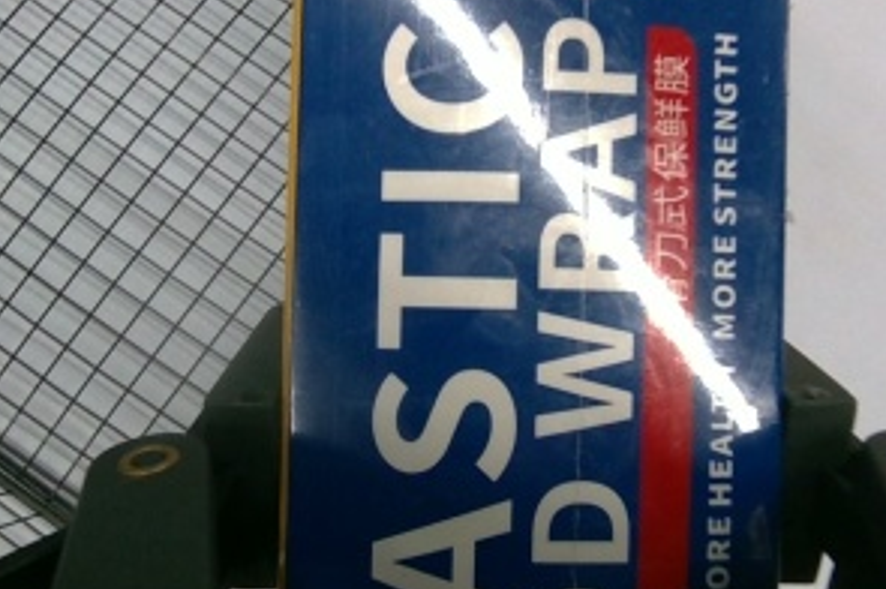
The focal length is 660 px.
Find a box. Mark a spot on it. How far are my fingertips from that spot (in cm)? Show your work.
Where the fingertips would meet: pixel (516, 356), depth ≈ 11.2 cm
Box: pixel (536, 305), depth ≈ 7.0 cm
Ahead = object depth - fingertip depth = 7.0 - 11.2 = -4.2 cm
Right of the fingertips ≈ -0.1 cm
Down from the fingertips ≈ -0.8 cm
Distance = sqrt(ahead^2 + right^2 + down^2) = sqrt((-4.2)^2 + (-0.1)^2 + (-0.8)^2) = 4.3 cm
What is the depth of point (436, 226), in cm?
7.0
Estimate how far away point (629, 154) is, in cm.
7.0
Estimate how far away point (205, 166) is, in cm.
23.5
